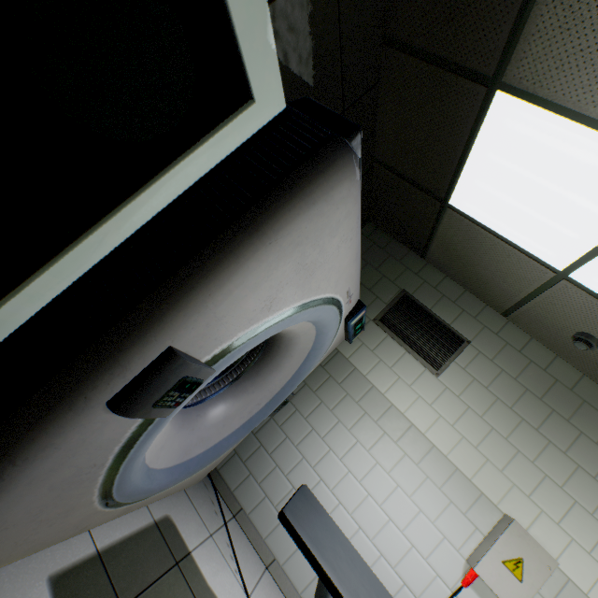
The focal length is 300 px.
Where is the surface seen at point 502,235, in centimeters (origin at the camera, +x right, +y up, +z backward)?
(160, 50, -236)

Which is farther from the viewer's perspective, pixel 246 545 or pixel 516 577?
pixel 246 545

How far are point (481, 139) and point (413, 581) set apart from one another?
3.42 meters

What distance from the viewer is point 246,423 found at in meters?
2.36

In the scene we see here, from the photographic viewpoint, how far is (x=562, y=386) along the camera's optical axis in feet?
9.14

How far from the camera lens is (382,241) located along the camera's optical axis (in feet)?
12.0

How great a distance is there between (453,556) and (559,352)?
2.03m

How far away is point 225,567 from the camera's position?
2.28 meters

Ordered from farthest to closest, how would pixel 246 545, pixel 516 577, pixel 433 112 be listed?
pixel 246 545, pixel 516 577, pixel 433 112

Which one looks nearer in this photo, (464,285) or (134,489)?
(134,489)

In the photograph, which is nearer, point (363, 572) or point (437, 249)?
point (363, 572)

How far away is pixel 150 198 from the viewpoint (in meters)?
0.78

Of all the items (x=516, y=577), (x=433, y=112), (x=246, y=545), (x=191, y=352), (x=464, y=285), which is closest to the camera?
(x=191, y=352)

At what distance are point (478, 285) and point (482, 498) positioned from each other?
1.93 metres

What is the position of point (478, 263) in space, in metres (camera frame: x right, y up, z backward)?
(1.67, 0.33, -2.78)

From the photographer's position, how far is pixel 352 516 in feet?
8.91

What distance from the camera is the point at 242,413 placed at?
2297mm

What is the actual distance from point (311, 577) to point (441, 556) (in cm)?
112

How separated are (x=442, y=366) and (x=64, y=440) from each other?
119 inches

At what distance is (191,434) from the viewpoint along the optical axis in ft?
6.38

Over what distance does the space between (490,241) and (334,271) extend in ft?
5.75

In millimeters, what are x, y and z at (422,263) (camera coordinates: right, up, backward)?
(1432, 416, -3459)

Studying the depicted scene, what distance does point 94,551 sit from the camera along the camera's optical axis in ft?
5.26
